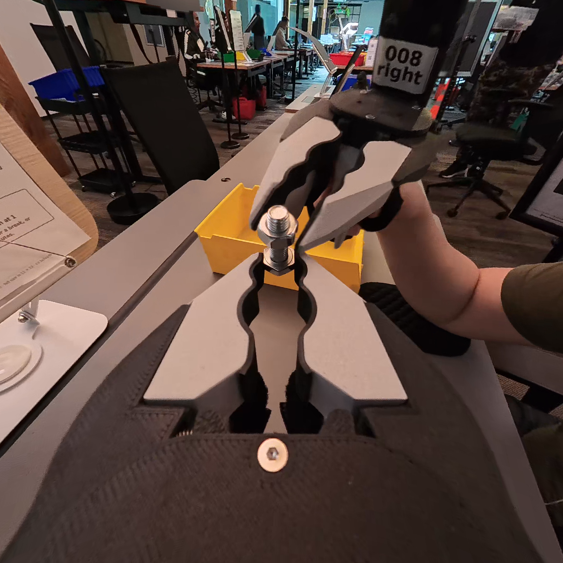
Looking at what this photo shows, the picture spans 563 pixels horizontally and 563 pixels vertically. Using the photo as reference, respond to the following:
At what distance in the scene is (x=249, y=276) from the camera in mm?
112

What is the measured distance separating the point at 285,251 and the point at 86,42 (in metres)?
2.724

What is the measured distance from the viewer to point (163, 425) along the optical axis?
0.059 metres

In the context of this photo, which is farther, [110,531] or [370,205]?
[370,205]

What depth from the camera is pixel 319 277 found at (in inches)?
4.31

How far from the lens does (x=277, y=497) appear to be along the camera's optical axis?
1.79 inches

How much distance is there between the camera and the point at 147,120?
0.828 metres

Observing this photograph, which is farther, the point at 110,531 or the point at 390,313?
the point at 390,313

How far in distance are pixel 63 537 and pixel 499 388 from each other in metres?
0.479

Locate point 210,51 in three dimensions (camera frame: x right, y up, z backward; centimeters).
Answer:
(-102.7, 336.2, -367.9)

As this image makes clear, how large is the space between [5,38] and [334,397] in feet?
18.478

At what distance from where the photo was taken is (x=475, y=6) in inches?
47.48

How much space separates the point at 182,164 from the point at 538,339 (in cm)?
108.8

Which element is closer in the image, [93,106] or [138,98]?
[138,98]

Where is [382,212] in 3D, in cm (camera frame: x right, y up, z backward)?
(6.9, 4.6, -17.2)

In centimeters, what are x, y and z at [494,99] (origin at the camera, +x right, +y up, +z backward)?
(169.1, 143.8, -200.1)

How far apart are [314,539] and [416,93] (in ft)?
0.797

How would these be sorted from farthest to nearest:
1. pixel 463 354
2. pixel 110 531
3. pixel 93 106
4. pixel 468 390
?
1. pixel 93 106
2. pixel 463 354
3. pixel 468 390
4. pixel 110 531

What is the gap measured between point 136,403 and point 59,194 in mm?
383

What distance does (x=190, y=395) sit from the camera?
0.065 m

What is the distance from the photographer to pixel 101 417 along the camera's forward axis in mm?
61

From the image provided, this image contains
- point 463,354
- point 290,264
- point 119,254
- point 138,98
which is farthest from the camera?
point 138,98

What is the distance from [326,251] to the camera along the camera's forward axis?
569 millimetres
